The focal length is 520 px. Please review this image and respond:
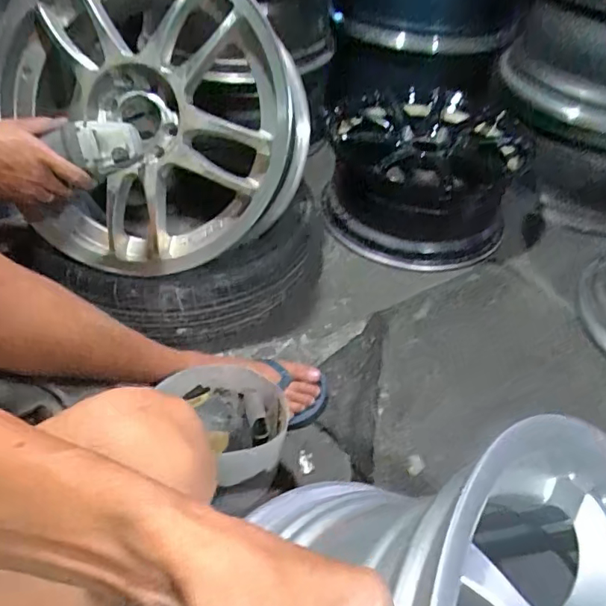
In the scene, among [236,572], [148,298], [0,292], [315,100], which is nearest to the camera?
[236,572]

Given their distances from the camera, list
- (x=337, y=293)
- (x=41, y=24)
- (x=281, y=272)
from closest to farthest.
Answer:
(x=41, y=24)
(x=281, y=272)
(x=337, y=293)

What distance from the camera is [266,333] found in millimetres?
974

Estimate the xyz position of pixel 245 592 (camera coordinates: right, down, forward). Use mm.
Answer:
(-20, 103, 186)

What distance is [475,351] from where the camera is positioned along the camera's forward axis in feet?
3.082

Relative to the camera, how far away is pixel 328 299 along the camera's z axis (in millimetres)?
1036

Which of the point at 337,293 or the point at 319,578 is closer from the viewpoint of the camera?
the point at 319,578

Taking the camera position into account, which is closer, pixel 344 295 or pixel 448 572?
pixel 448 572

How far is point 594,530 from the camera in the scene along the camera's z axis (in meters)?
0.378

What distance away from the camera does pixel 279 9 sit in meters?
1.216

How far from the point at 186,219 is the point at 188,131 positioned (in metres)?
0.490

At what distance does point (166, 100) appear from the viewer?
2.526 feet

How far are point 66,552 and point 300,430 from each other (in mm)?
599

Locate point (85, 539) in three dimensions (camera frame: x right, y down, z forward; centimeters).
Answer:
(-8.8, 9.6, 21.3)

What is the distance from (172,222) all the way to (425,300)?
646 millimetres

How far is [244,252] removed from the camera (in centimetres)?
89.3

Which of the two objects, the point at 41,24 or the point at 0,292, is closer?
the point at 0,292

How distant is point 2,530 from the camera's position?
225 millimetres

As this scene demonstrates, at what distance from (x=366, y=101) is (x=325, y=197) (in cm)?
24.0

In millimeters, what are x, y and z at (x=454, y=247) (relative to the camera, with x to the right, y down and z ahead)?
(323, -119, 1120)

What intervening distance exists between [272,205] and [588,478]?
678 millimetres

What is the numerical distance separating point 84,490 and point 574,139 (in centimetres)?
127.2

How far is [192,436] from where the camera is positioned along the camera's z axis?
31.2cm
